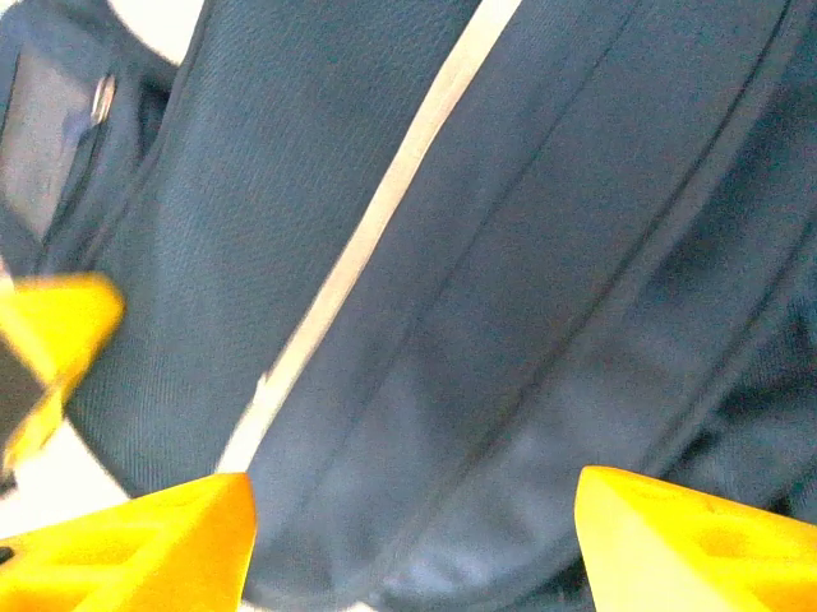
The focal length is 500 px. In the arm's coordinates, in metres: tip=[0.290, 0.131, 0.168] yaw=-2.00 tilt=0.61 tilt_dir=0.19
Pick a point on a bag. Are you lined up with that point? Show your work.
Bag: at (654, 344)
Spot straight below the gripper: (480, 441)
Offset right in the picture ≈ 0.045 m
Offset up in the picture ≈ 0.026 m
Picture right, in the arm's axes = (cos(yaw), sin(yaw)) = (cos(-2.00), sin(-2.00)) = (-0.416, -0.909)
Picture up, in the arm's axes = (-sin(yaw), cos(yaw)) = (0.909, -0.416)
Move = offset right × picture right + offset up × picture up = 0.045 × (-0.416, -0.909) + 0.026 × (0.909, -0.416) = (0.005, -0.052) m
Goal = tip + move = (0.290, 0.131) + (0.005, -0.052) = (0.295, 0.079) m
Length of the move = √(0.005² + (-0.052)²) = 0.052 m
Lined up (within 0.02 m)? 0.052 ≥ 0.02, so no
